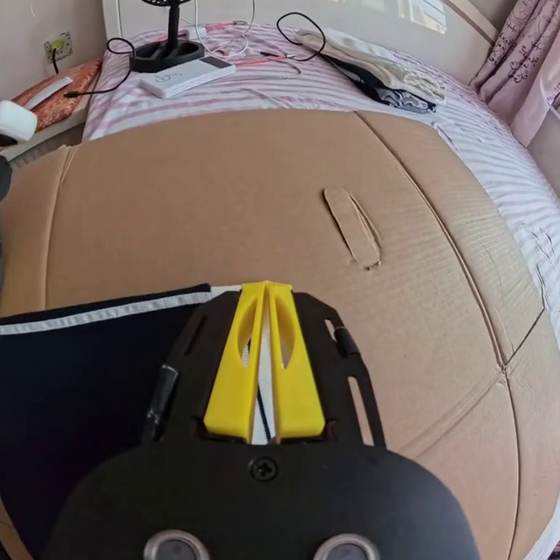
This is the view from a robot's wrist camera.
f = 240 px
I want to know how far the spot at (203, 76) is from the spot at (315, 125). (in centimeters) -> 36.8 cm
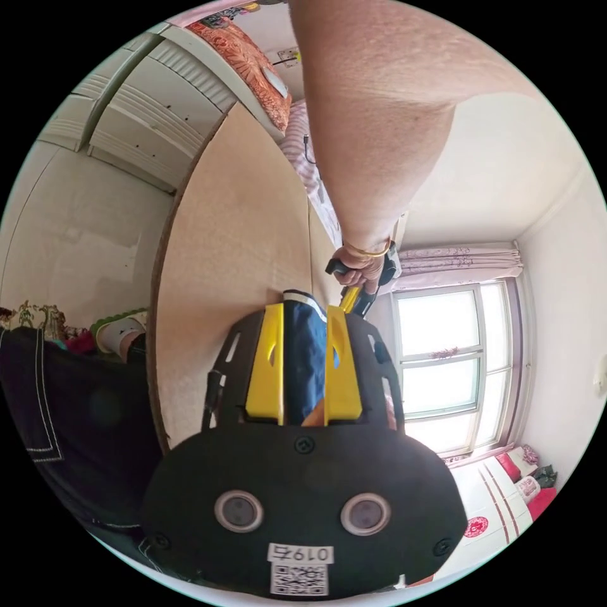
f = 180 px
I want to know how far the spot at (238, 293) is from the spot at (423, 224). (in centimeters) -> 342.8 cm
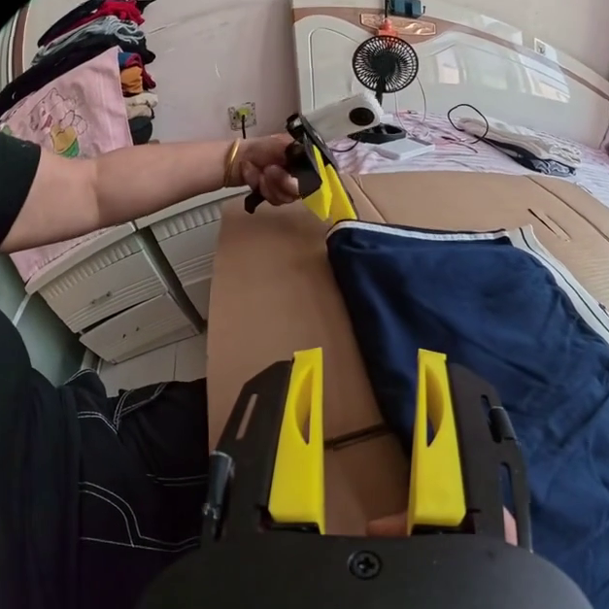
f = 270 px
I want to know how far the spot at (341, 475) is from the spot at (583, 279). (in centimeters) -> 62.0 cm
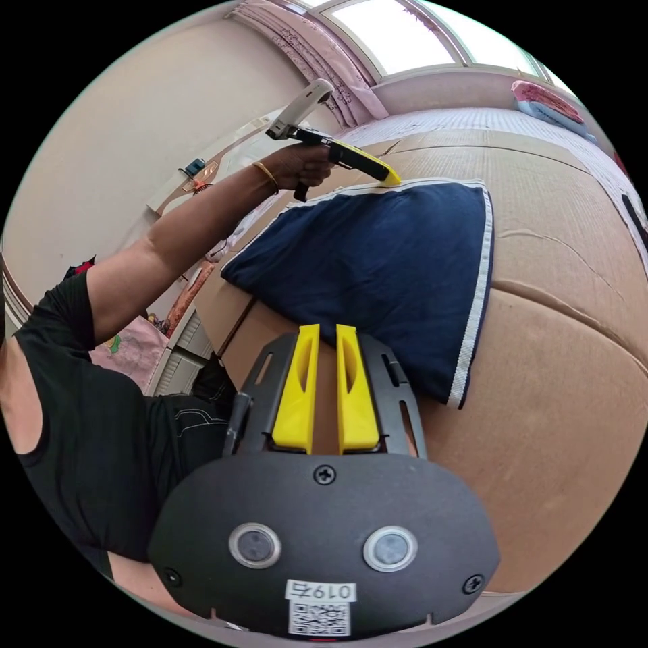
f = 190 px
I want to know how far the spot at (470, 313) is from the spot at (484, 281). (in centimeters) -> 5.3 cm
